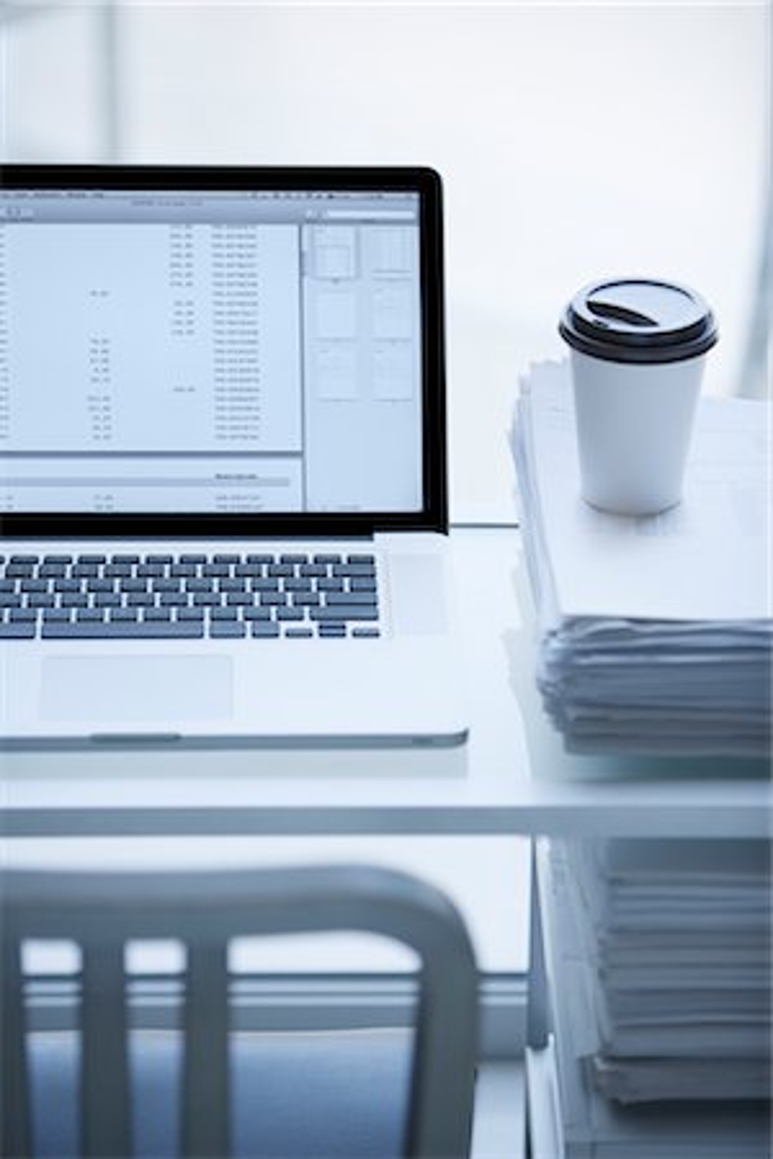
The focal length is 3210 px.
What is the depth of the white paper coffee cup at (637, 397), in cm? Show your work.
Opposite edges: (627, 277), (661, 513)
Actual size ≈ 13.7 cm
Apparent size = √((661 - 627)² + (513 - 277)²) = 238 px
Distance = focal length × actual size / apparent size = 3210 × 13.7 / 238 = 184.8 cm
